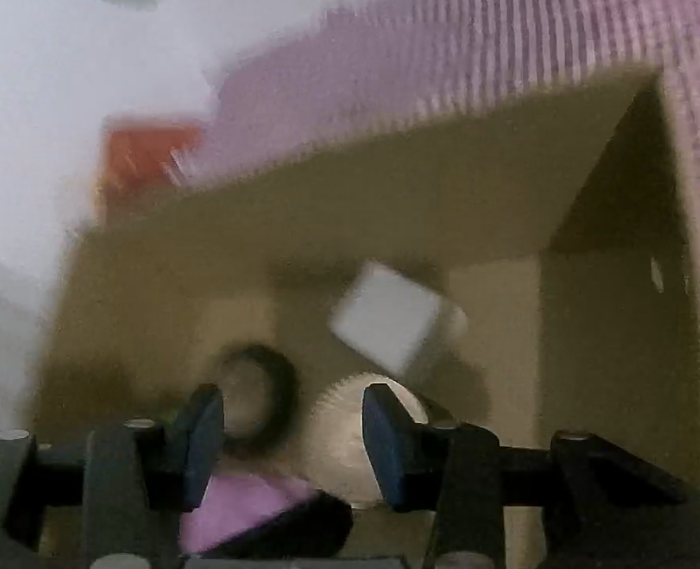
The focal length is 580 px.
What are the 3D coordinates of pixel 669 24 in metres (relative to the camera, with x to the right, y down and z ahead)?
(0.183, -0.140, 0.271)

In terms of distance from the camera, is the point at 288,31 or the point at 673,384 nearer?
the point at 673,384

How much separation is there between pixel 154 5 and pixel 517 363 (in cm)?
102.4

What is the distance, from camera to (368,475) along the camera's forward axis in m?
0.234

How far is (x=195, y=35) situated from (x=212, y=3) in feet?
0.356

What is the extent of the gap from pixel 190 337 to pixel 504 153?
0.248m

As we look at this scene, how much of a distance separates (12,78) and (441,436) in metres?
0.917

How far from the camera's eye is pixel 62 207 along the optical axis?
0.839 m

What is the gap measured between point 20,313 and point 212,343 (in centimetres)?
89.2

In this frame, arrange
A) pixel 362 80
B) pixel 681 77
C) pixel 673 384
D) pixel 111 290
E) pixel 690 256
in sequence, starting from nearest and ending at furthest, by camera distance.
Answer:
pixel 690 256 < pixel 673 384 < pixel 681 77 < pixel 111 290 < pixel 362 80

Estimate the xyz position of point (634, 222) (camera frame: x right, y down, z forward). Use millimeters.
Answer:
(121, -24, 229)

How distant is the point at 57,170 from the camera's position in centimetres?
83.2

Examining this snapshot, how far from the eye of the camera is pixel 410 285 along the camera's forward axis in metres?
0.277

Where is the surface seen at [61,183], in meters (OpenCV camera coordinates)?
(-0.451, -0.156, 0.837)

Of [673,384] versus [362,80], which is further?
[362,80]

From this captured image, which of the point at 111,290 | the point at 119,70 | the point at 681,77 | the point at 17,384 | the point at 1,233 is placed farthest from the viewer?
the point at 17,384

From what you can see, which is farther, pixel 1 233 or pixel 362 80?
pixel 1 233

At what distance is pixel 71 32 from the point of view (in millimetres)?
850

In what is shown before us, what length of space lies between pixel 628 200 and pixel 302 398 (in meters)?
0.198

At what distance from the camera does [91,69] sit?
88.7cm

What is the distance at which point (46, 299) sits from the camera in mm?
898

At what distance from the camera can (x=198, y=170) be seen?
1.532 feet

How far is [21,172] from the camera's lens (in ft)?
2.563
